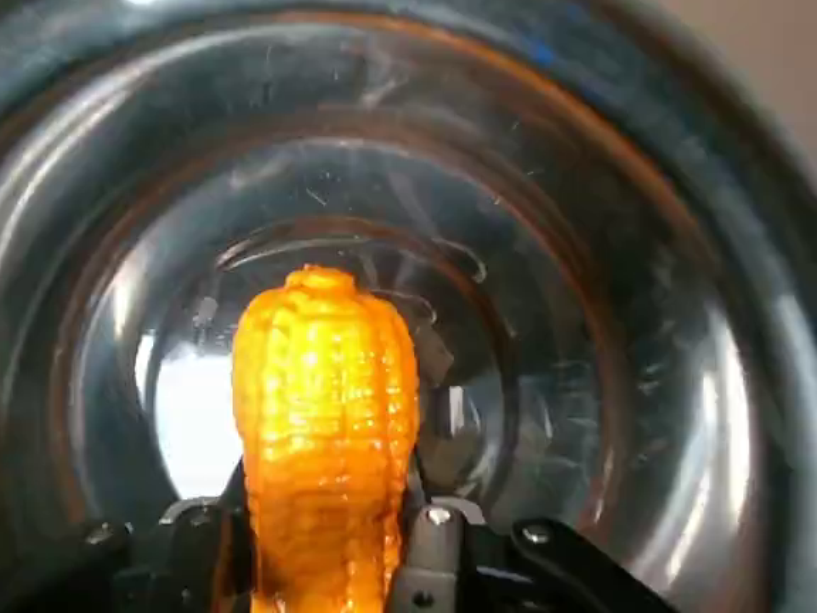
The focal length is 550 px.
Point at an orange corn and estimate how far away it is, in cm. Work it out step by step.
Position in the image: (326, 415)
Edges: (243, 439), (413, 439)
Apparent size = 413 - 243 = 170 px
Actual size ≈ 3.7 cm
Distance from the camera = focal length × actual size / apparent size = 550 × 3.7 / 170 = 12.0 cm
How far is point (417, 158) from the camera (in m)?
0.18
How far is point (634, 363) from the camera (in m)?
0.18
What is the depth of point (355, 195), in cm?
18.9
